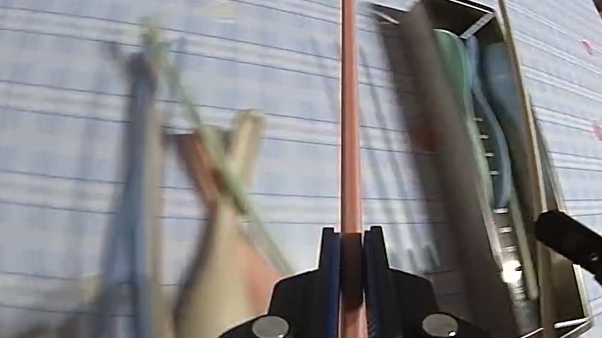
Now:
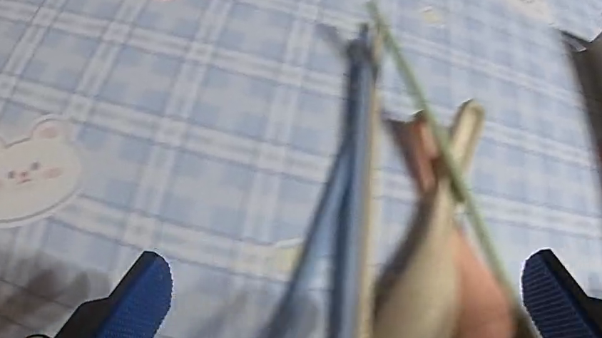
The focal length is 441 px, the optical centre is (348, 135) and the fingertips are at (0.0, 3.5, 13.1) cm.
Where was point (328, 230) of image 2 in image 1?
[123, 258]
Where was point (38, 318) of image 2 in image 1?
out of view
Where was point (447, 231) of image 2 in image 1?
[232, 243]
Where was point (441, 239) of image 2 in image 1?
[226, 254]
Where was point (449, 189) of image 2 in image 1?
[231, 200]
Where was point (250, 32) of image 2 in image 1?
[39, 62]
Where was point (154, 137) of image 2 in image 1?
out of view
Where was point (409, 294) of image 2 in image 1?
[200, 311]
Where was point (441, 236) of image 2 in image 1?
[225, 250]
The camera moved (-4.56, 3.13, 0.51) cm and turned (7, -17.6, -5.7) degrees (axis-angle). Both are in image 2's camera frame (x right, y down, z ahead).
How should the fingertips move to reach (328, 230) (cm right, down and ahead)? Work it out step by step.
In image 1: (123, 258)
Lens distortion: too large to triangulate
Depth by eye ≈ 19.9 cm
Right of the camera = (x − centre x) × depth / focal length = (328 − 348) × 19.9 / 441 = -0.9 cm
Down from the camera = (y − centre y) × depth / focal length = (230 − 135) × 19.9 / 441 = 4.3 cm
Offset = (right, down, depth) − fingertips = (-0.9, 4.3, 19.9) − (0.0, 3.5, 13.1) = (-0.9, 0.8, 6.8) cm
Between the fingers? no
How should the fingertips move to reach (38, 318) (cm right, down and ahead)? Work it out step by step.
In image 1: out of view, so can't triangulate
Depth by eye ≈ 14.0 cm
Right of the camera ≈ -13.1 cm
Down from the camera ≈ 7.8 cm
Offset = (right, down, depth) − fingertips = (-13.1, 7.8, 14.0) − (0.0, 3.5, 13.1) = (-13.1, 4.3, 0.9) cm
Between the fingers? no
